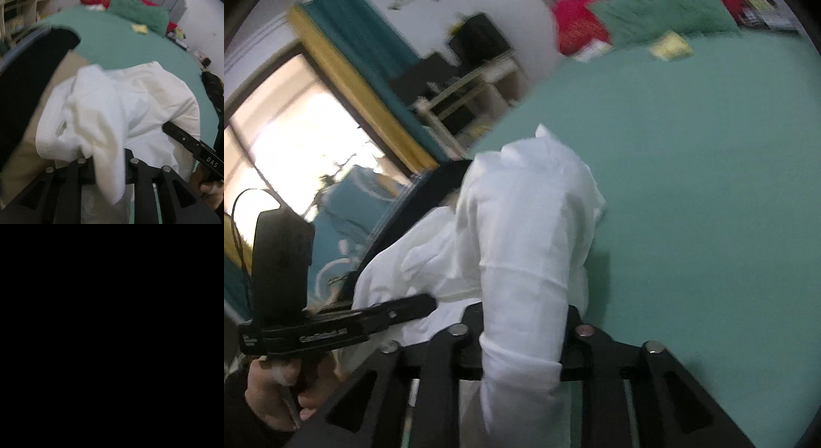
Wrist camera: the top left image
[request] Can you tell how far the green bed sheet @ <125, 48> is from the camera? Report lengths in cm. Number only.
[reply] 32
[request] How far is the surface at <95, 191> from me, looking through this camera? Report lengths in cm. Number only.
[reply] 7
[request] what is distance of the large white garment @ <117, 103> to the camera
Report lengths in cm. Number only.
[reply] 10
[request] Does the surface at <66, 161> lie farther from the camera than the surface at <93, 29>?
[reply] no
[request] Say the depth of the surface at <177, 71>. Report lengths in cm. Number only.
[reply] 41
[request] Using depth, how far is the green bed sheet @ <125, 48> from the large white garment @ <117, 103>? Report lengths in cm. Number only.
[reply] 31
